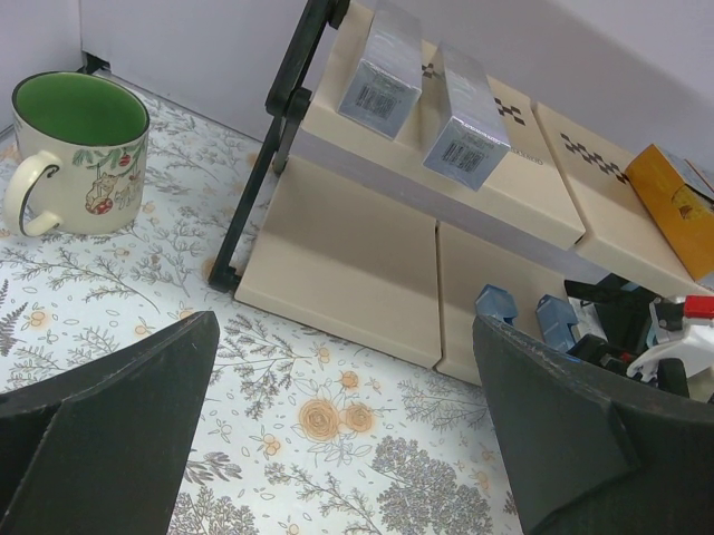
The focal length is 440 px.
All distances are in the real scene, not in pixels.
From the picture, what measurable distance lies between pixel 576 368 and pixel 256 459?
0.32 metres

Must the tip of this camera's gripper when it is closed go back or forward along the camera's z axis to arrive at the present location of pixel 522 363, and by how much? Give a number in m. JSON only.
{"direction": "back", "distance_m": 0.040}

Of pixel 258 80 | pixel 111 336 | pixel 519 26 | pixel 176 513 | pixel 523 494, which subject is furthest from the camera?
pixel 258 80

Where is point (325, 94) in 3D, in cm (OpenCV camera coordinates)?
(-1.6, -12.0, 29.4)

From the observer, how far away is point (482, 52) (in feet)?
1.75

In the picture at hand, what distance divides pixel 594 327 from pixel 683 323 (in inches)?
15.06

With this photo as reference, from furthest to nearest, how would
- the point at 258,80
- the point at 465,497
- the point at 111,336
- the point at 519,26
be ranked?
1. the point at 258,80
2. the point at 519,26
3. the point at 465,497
4. the point at 111,336

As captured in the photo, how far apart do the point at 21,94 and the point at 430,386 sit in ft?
1.52

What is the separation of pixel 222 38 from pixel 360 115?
0.37 meters

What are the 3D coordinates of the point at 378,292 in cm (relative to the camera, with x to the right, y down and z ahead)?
(3.5, 2.4, 49.9)

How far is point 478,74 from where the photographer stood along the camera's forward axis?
0.35 meters

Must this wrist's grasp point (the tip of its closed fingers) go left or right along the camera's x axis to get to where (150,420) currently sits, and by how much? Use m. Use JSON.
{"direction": "left", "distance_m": 0.045}

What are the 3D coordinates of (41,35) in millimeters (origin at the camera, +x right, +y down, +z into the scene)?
(-348, -269, 491)

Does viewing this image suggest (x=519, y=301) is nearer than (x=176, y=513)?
No

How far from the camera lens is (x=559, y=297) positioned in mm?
652

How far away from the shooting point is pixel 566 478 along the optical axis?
0.09 metres

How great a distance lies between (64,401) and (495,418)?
4.31 inches

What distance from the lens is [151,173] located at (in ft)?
1.64

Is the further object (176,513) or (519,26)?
(519,26)

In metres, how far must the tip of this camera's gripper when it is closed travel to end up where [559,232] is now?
0.25

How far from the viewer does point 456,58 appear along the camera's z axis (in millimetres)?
362

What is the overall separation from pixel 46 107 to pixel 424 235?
0.44 meters

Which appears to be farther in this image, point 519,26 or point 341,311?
point 519,26

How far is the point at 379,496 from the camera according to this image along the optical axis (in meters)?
0.38

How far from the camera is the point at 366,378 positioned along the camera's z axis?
452 mm

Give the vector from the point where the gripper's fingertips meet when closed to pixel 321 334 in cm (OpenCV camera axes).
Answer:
(-2.6, 4.9, 31.3)

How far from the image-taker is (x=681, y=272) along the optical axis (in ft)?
1.20
